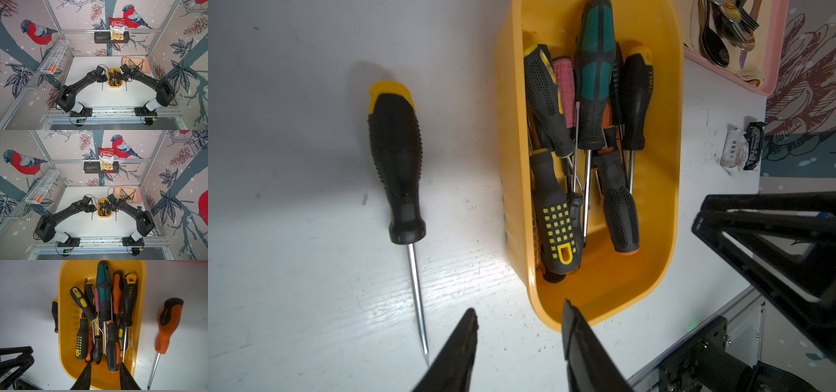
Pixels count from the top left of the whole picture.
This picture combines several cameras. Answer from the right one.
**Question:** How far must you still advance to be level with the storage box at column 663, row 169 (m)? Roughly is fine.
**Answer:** Around 0.13 m to go.

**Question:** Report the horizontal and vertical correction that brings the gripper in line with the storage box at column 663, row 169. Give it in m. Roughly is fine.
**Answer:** That's 0.13 m to the right and 0.01 m up.

